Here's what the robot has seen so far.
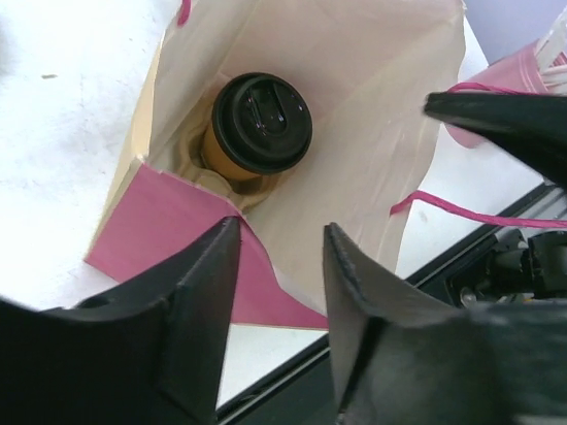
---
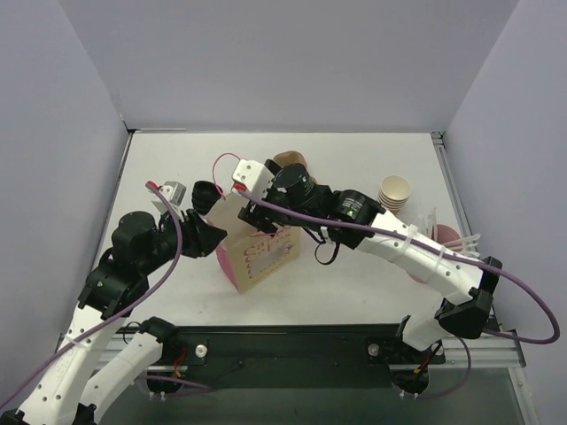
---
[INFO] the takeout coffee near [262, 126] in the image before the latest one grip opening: 0.084 m
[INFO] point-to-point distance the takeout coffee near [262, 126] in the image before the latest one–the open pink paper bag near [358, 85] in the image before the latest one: 0.084 m
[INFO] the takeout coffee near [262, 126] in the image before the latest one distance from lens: 0.323 m
